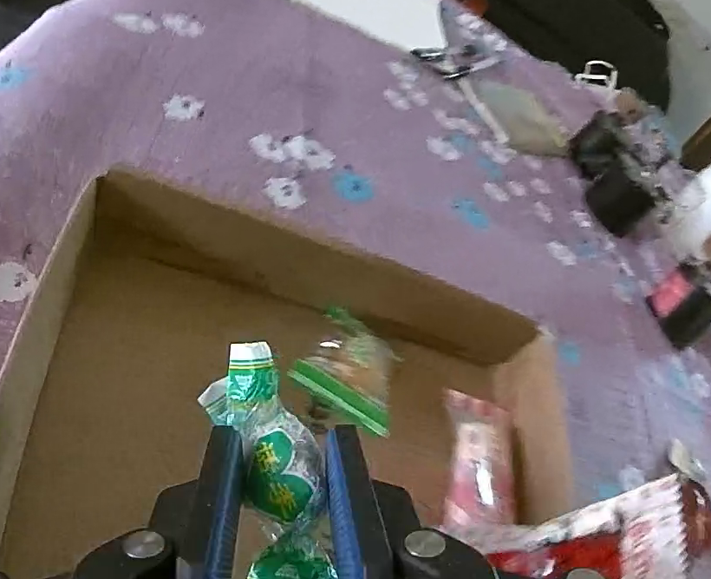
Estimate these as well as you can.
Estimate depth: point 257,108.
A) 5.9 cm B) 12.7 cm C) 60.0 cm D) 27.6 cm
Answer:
D
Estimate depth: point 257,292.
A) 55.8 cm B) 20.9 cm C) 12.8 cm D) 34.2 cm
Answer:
B
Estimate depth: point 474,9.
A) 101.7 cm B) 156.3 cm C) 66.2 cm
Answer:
A
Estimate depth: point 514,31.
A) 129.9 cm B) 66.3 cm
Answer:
A
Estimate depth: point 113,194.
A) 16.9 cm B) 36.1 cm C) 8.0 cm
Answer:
A
